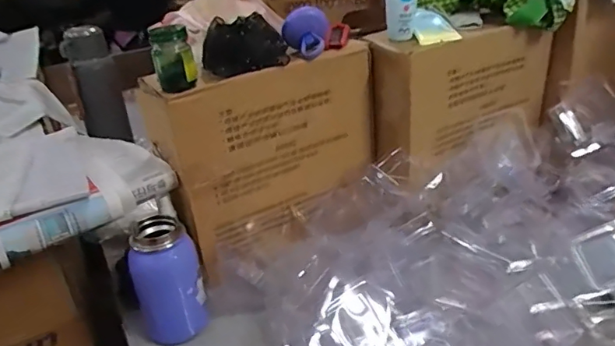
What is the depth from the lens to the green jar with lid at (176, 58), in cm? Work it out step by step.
Edges: (164, 25), (182, 91)
Actual size across the view ≈ 7.5 cm
Size in pixels = sqrt((182 - 164)^2 + (91 - 25)^2) = 68 px
Focal length ≈ 520 px
Depth = focal length * actual size / size in pixels = 520 * 7.5 / 68 = 57.4 cm
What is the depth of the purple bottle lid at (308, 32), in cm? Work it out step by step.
Edges: (306, 5), (306, 59)
Actual size across the view ≈ 6.7 cm
Size in pixels = 59 - 5 = 54 px
Depth = focal length * actual size / size in pixels = 520 * 6.7 / 54 = 64.5 cm
